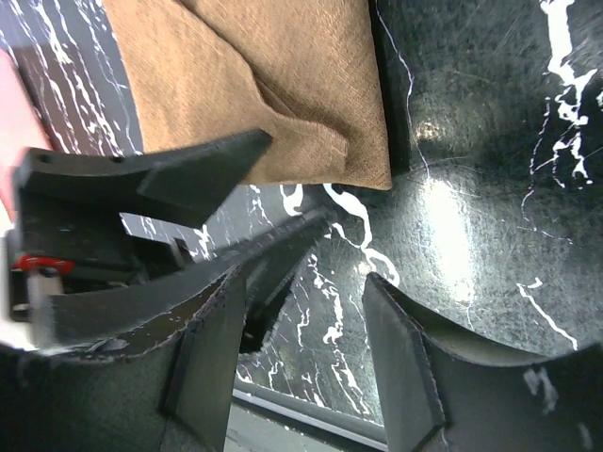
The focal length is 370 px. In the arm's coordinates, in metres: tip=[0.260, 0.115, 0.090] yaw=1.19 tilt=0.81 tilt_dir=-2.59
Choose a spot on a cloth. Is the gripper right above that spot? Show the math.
Cloth: at (219, 68)
Where the gripper would land: (394, 219)
Gap right in the image ≈ -0.121 m
Gap up in the image ≈ 0.078 m
Image right, in the arm's axes = (cos(yaw), sin(yaw)) = (cos(1.19), sin(1.19)) = (0.372, 0.928)
Image up, in the arm's axes = (-sin(yaw), cos(yaw)) = (-0.928, 0.372)
Move = gap right · image right + gap up · image up = -0.121 · (0.372, 0.928) + 0.078 · (-0.928, 0.372) = (-0.117, -0.083) m
Target = tip + move = (0.260, 0.115) + (-0.117, -0.083) = (0.143, 0.032) m
Length of the move = √((-0.117)² + (-0.083)²) = 0.143 m
Lined up (within 0.02 m)? 0.143 ≥ 0.02, so no
